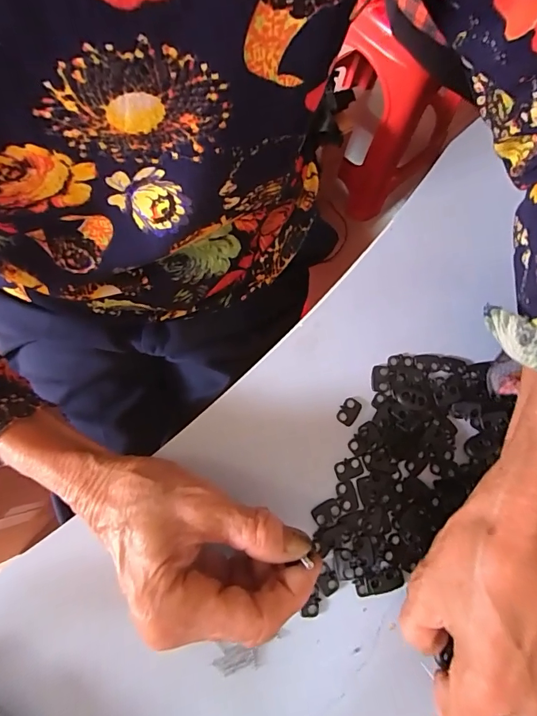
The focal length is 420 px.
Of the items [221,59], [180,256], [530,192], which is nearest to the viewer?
[221,59]

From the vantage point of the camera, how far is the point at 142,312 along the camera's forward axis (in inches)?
15.11

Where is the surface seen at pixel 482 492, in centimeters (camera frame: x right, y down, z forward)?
(10.6, 6.6, 21.1)

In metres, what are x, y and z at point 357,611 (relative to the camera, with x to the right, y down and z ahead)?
(0.054, 0.154, 0.263)

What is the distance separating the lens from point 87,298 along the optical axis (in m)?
0.334

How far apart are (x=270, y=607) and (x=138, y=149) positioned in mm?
235

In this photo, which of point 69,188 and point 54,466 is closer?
point 54,466

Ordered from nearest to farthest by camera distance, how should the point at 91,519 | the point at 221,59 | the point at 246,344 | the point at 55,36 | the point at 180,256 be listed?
the point at 55,36 → the point at 221,59 → the point at 91,519 → the point at 180,256 → the point at 246,344

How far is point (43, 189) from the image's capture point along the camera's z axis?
0.783ft

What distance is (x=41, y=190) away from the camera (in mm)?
238

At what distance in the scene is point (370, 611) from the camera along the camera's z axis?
0.263 metres

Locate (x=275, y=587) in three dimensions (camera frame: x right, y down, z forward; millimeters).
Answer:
(3, 106, 200)

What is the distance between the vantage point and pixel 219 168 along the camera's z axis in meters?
0.235

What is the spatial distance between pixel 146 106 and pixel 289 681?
32.1 cm

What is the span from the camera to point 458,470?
0.918 feet

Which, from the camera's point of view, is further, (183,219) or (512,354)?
(183,219)

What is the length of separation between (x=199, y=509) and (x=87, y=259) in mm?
199

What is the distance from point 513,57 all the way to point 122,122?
185mm

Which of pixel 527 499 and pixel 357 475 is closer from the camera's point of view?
pixel 527 499

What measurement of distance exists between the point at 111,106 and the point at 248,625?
242 mm

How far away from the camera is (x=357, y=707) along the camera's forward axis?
253mm

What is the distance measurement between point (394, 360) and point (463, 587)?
0.456ft

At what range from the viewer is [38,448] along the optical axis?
225mm
